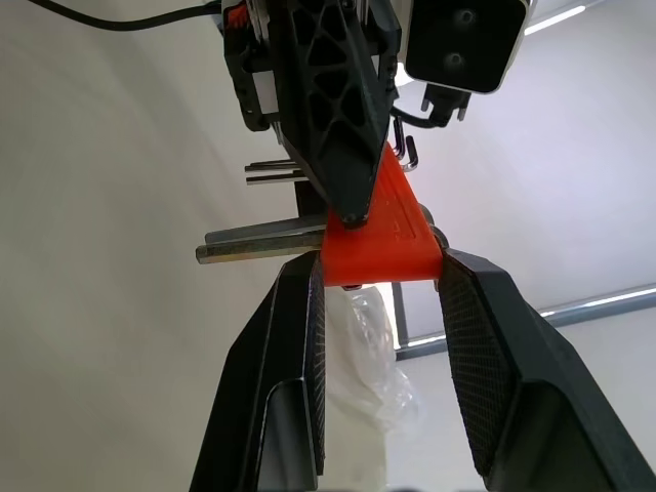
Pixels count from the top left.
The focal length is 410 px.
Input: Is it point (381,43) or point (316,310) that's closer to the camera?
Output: point (316,310)
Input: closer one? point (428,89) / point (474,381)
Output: point (474,381)
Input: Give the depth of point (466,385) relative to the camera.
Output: 7.7 centimeters
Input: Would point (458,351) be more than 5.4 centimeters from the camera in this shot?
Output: yep
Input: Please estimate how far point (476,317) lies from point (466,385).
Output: 1.6 centimeters
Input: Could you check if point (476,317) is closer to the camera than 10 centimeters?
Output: yep
